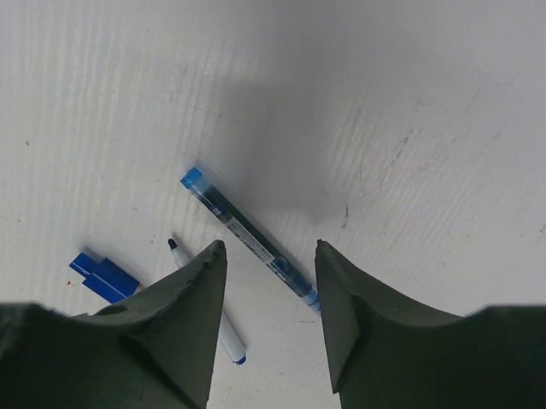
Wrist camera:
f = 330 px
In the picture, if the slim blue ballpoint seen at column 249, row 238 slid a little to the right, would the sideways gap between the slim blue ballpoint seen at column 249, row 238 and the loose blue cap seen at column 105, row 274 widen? Yes
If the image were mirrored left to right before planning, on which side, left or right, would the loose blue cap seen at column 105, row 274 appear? Right
